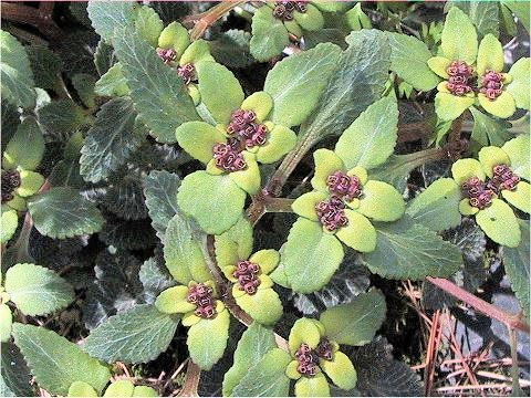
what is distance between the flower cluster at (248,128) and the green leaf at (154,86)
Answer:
About 2.9 cm
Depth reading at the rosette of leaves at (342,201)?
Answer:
About 30.9 cm
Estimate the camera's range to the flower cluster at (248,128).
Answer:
About 30.6 cm
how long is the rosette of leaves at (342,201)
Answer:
About 6.1 cm
